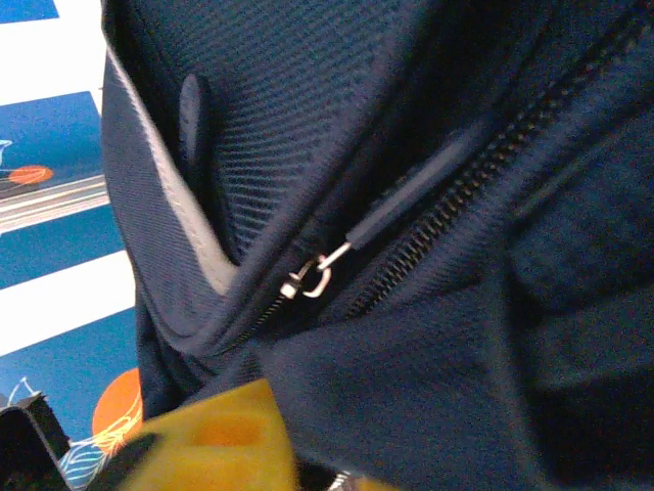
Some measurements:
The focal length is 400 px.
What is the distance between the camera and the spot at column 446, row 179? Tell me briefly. The distance from the camera to the spot at column 446, row 179 is 3 inches.
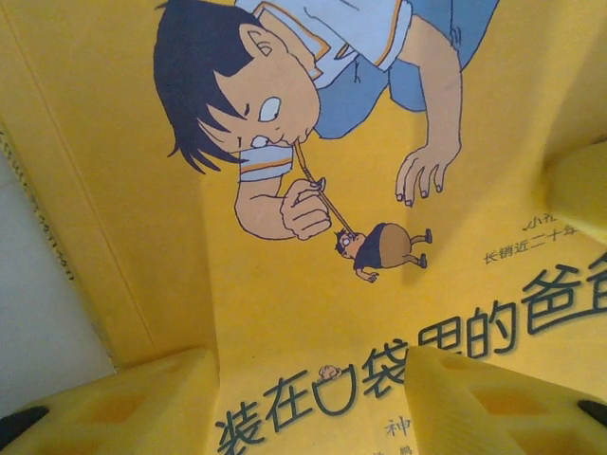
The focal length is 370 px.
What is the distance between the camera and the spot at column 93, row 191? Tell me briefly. The distance from the camera to the spot at column 93, row 191 is 3 inches.
